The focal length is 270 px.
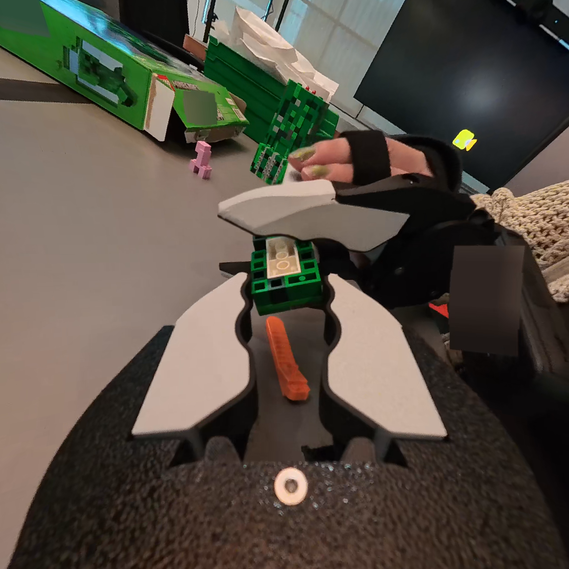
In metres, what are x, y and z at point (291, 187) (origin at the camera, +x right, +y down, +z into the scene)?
(0.003, -0.045, 0.131)

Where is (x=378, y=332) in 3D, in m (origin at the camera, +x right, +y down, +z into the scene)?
(0.031, 0.016, 0.090)

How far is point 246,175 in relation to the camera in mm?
468

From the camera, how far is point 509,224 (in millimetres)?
298

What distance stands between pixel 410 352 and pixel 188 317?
74 mm

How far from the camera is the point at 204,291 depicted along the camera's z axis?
221mm

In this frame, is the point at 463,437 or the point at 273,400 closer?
the point at 463,437

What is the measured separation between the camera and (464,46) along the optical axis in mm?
2184

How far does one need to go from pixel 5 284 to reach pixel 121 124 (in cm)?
32.4

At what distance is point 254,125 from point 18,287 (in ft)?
2.045

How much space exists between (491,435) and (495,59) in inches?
126.22

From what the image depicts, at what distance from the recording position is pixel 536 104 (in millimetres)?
2276

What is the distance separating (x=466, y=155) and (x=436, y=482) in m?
3.237

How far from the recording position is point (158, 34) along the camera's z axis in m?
1.195

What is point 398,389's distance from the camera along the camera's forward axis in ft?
0.231

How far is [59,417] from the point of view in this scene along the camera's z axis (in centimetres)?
12.1

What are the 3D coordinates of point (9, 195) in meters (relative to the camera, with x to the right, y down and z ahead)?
(-0.200, -0.064, 0.204)

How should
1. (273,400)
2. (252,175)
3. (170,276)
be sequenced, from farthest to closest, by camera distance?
1. (252,175)
2. (170,276)
3. (273,400)

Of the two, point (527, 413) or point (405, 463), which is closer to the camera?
point (405, 463)

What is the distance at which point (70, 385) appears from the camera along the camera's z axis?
0.434ft

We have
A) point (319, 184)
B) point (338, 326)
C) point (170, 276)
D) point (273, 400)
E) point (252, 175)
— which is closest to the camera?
point (338, 326)

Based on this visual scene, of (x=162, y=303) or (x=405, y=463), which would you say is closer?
(x=405, y=463)

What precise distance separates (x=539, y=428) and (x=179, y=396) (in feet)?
0.878
